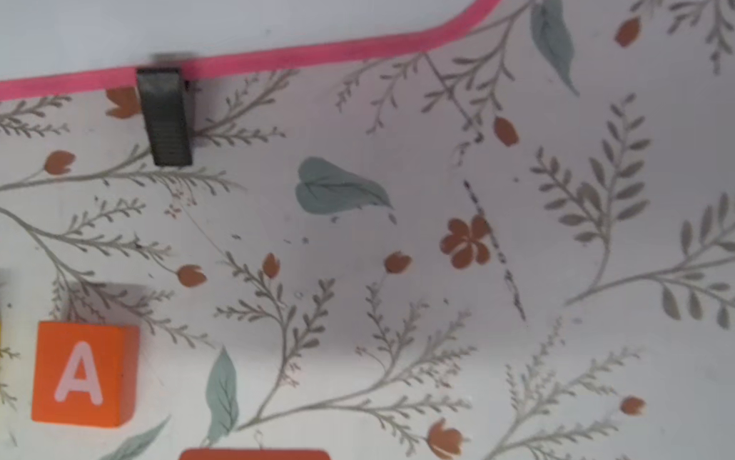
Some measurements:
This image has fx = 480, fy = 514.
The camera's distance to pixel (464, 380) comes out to 16.6 cm.
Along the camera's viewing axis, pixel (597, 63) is 18.8 cm out.
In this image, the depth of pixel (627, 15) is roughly 19.2 cm.
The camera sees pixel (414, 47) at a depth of 16.0 cm.
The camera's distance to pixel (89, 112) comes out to 16.0 cm.
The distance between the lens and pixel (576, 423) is 16.9 cm.
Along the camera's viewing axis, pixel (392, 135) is 17.4 cm out.
